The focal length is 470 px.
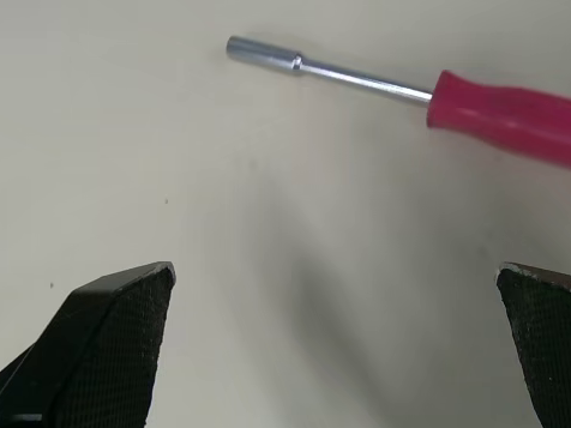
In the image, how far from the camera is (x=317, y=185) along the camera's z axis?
0.179m

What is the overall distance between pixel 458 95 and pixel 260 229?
84mm

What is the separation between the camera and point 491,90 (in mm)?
164

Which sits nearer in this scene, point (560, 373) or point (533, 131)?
point (560, 373)

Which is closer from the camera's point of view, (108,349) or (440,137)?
(108,349)

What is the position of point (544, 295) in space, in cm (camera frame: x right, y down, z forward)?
(4.5, 1.4, 8.1)

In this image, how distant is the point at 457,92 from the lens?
16.6cm

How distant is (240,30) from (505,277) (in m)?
0.159

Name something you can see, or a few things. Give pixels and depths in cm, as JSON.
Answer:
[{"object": "pink-handled nut driver", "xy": [485, 100], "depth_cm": 16.3}]

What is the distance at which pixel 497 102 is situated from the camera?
0.161 m

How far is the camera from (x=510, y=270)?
9.4 cm

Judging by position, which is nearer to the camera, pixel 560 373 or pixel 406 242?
pixel 560 373

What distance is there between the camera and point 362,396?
0.150 m

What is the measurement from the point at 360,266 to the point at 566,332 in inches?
3.66

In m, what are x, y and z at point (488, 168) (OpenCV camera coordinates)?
(0.072, -0.016, 0.168)

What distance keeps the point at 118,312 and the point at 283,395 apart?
0.098m

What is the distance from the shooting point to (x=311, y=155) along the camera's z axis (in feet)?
0.602

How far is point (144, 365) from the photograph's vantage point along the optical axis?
8.2 centimetres
